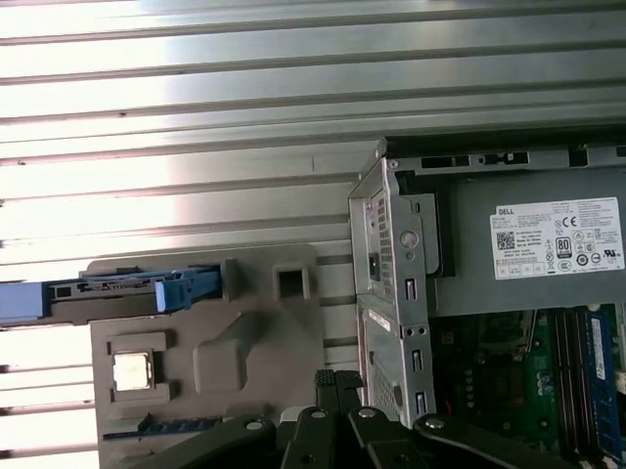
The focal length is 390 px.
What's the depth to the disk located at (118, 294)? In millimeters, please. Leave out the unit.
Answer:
220
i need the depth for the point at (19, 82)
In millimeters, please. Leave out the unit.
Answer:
382
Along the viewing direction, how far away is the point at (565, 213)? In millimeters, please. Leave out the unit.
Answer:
224
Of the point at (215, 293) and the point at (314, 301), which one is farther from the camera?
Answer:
point at (314, 301)
